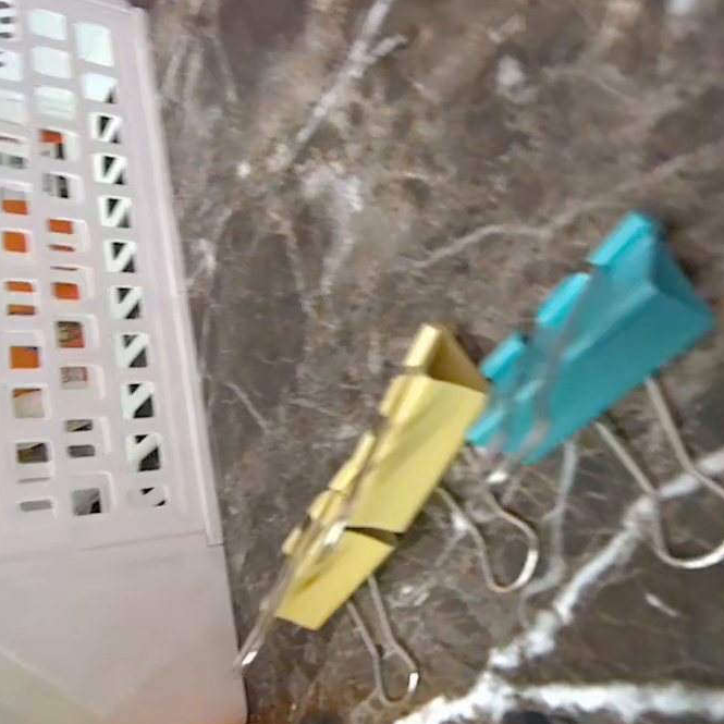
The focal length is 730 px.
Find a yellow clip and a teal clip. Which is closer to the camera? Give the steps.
Yellow clip: at (383, 486), depth ≈ 19.0 cm
Teal clip: at (623, 318), depth ≈ 13.4 cm
Compare the depths: 13.4 < 19.0
Answer: teal clip
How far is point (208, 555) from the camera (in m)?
0.290
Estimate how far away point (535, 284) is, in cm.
17.5
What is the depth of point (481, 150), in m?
0.189
